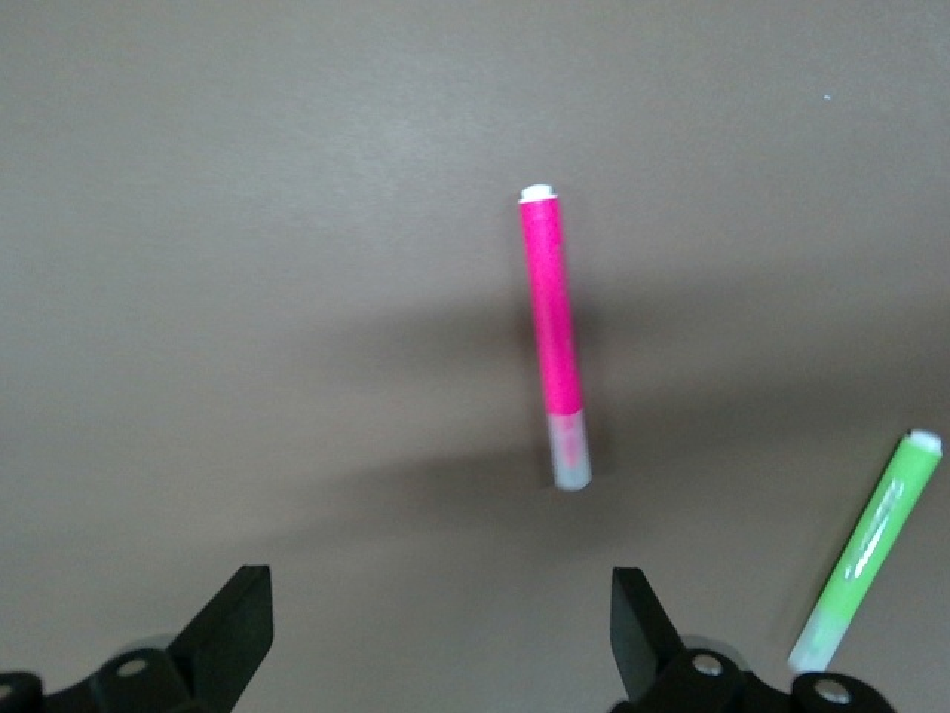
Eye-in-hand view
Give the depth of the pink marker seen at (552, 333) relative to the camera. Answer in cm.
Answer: 24.5 centimetres, roughly.
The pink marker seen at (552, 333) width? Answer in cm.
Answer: The pink marker seen at (552, 333): about 1.6 centimetres.
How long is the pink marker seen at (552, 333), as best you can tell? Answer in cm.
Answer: 13.8 centimetres or so.
